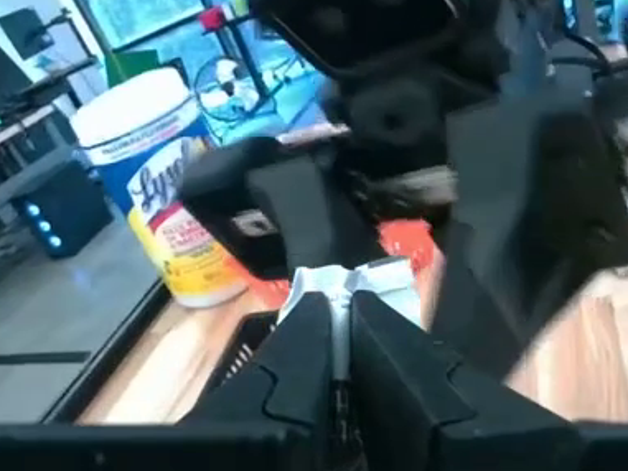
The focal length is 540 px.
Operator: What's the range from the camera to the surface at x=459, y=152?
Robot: 0.13 m
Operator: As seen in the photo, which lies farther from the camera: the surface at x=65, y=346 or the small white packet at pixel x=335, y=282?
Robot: the surface at x=65, y=346
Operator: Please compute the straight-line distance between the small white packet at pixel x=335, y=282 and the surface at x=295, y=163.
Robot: 0.06 m
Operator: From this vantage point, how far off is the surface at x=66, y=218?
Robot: 3.48 m
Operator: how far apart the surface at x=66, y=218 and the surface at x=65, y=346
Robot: 1.30 m
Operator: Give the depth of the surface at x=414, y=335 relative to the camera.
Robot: 0.08 m
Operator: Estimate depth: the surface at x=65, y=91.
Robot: 3.57 m
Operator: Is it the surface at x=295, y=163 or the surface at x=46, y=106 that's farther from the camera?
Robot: the surface at x=46, y=106
